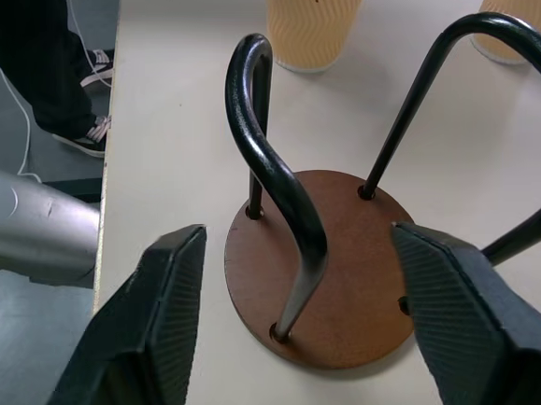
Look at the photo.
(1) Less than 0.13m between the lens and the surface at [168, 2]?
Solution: nope
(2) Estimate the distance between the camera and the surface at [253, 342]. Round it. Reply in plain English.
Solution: The distance from the camera to the surface at [253, 342] is 0.18m.
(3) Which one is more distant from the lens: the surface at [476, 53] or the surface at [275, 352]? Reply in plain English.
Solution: Between the surface at [476, 53] and the surface at [275, 352], the one lying at greater depth is the surface at [476, 53].
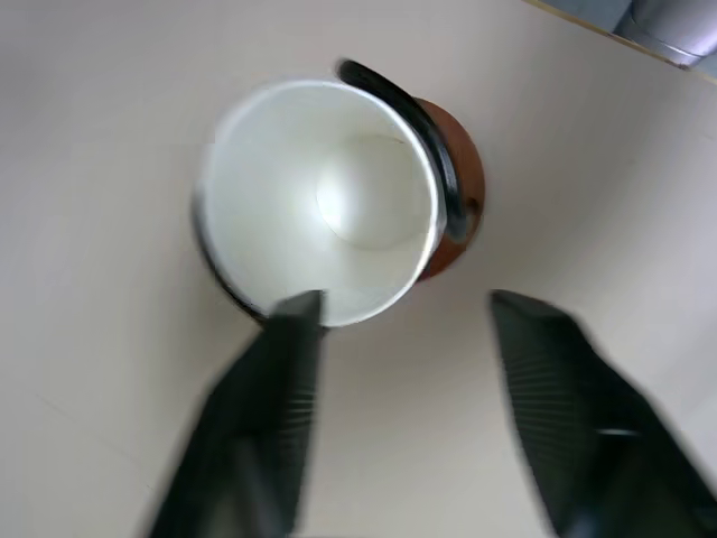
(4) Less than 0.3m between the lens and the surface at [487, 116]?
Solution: yep
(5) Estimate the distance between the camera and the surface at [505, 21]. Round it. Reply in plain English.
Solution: The distance from the camera to the surface at [505, 21] is 0.22m.
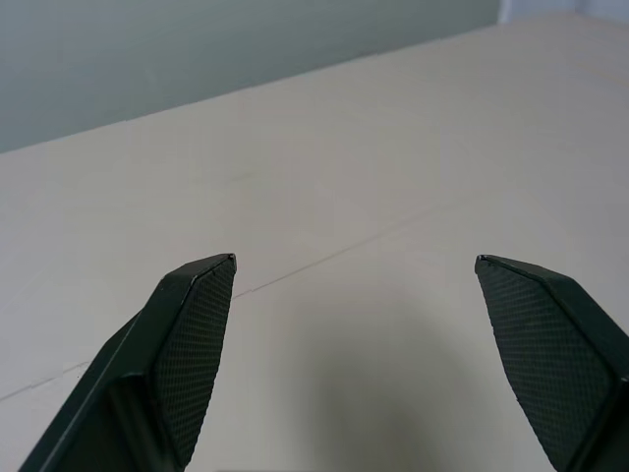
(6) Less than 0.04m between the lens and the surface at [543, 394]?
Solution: nope
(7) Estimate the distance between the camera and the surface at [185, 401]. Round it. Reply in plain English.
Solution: The distance from the camera to the surface at [185, 401] is 0.07m.
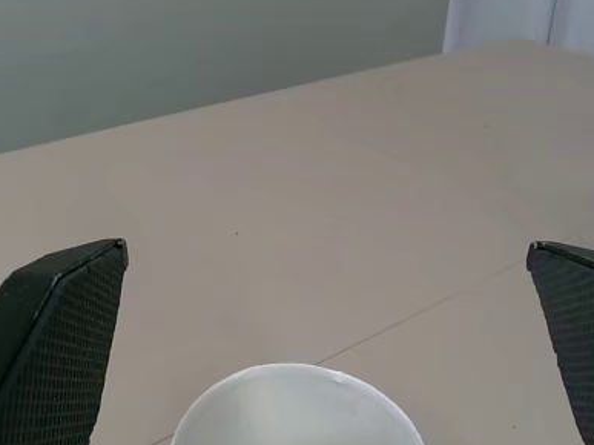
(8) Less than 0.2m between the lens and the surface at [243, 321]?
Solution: nope
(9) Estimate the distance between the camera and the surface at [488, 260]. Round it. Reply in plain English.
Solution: The distance from the camera to the surface at [488, 260] is 0.40m.
